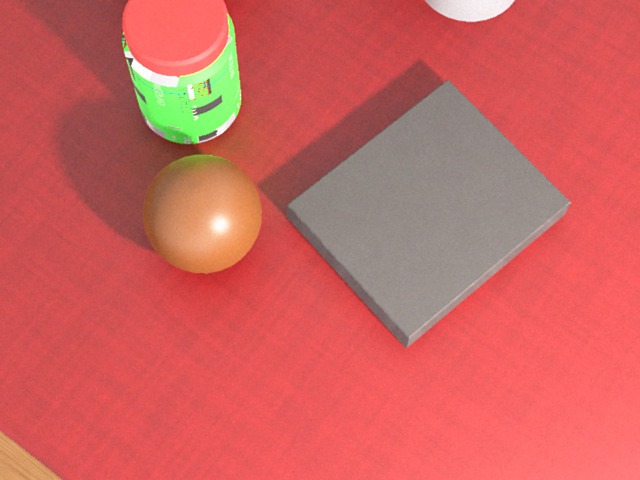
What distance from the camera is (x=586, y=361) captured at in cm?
67.1

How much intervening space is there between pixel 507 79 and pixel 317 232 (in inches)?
6.44

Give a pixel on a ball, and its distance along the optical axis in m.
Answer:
[202,213], 0.632 m

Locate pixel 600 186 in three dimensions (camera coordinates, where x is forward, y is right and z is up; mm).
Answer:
(710, 168, 32)

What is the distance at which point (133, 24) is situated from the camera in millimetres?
634

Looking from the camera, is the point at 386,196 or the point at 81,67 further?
the point at 81,67

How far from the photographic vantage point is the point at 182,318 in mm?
678

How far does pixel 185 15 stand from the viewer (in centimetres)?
63.7

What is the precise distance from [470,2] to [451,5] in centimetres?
1.4

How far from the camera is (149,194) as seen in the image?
649mm

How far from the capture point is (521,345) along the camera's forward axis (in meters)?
0.674

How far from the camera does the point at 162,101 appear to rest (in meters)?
0.663

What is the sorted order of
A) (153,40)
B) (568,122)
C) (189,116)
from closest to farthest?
(153,40) < (189,116) < (568,122)

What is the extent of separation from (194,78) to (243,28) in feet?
0.375

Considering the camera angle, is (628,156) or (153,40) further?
(628,156)

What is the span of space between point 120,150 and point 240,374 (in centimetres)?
15.8

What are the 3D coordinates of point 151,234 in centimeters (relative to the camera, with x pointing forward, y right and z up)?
(64.8, -9.2, 0.3)

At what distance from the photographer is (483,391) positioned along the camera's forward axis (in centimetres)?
66.4
